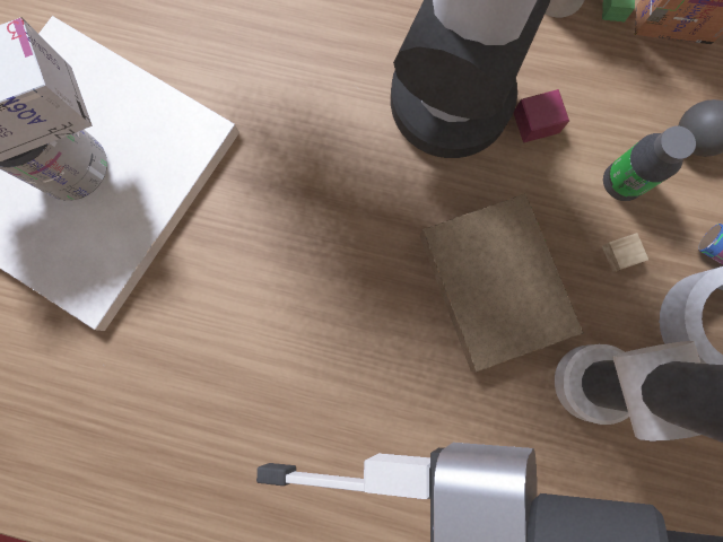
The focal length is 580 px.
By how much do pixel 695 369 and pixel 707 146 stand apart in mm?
325

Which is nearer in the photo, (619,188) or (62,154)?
(62,154)

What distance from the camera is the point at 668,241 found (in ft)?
1.98

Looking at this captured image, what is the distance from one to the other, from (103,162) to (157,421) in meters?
0.27

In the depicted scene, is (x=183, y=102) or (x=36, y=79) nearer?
(x=36, y=79)

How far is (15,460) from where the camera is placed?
577 millimetres

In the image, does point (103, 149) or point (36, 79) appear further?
point (103, 149)

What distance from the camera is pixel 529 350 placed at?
1.823 feet

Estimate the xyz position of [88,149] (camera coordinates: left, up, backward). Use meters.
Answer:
(0.262, 0.117, -0.556)

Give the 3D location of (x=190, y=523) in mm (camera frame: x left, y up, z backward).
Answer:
(167, -247, -566)

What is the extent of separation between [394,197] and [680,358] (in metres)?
0.31

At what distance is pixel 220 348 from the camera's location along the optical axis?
1.943 ft

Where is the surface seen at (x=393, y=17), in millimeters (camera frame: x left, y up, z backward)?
(-36, 283, -647)

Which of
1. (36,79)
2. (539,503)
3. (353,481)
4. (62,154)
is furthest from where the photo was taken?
(62,154)

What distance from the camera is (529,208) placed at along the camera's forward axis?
578mm

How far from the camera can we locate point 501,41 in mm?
445

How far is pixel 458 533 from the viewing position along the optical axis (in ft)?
0.72

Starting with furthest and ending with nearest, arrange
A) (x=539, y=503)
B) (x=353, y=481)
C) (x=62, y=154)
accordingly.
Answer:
(x=62, y=154)
(x=353, y=481)
(x=539, y=503)

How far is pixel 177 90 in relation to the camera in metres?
0.61

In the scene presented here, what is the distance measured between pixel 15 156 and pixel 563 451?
0.57 m

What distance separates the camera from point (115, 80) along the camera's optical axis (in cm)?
61.4

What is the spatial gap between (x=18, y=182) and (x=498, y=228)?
49.3cm

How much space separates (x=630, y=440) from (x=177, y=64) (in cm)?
61.8
